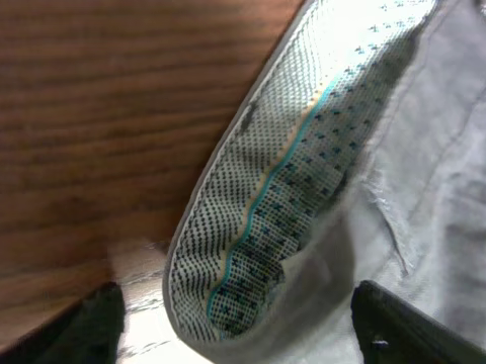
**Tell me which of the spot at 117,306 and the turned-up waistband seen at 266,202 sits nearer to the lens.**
spot at 117,306

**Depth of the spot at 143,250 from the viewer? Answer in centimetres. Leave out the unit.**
10.5

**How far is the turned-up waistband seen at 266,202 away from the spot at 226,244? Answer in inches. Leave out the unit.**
0.8

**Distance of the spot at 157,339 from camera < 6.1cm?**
No

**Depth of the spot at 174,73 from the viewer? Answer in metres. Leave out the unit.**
0.102

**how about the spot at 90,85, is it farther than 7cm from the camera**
Yes

